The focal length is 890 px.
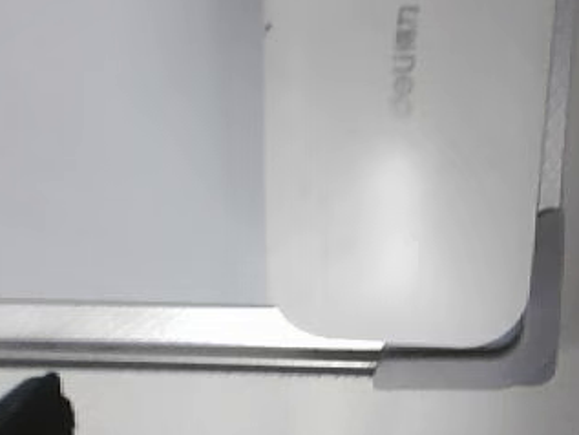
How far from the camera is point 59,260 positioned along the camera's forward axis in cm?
25.4

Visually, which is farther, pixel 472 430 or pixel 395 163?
pixel 472 430

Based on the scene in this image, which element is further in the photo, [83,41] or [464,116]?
[83,41]

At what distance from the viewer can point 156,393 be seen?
268 millimetres

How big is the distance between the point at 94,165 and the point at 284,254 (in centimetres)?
6.3

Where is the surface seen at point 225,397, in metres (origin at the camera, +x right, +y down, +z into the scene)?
(-0.019, 0.053, 0.266)

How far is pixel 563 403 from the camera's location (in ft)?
0.826

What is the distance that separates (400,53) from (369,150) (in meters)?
0.023

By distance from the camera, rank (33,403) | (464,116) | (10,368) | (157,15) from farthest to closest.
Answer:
(10,368) > (157,15) > (464,116) > (33,403)

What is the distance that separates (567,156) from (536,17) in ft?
0.173

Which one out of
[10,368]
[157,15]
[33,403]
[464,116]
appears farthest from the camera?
[10,368]

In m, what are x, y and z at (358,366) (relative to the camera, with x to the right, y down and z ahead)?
(0.019, 0.041, 0.242)

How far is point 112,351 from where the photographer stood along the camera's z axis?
255mm

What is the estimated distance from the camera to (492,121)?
7.89 inches

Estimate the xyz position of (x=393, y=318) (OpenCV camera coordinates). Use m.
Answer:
(0.025, 0.025, 0.216)

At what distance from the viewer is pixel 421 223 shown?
209 mm

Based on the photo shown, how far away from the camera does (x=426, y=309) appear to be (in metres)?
0.215

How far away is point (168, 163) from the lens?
24.2 cm

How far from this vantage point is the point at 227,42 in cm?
23.1

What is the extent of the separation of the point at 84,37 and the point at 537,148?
119mm

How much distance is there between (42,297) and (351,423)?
0.314ft

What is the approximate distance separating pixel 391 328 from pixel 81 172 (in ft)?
0.310

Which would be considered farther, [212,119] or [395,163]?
[212,119]
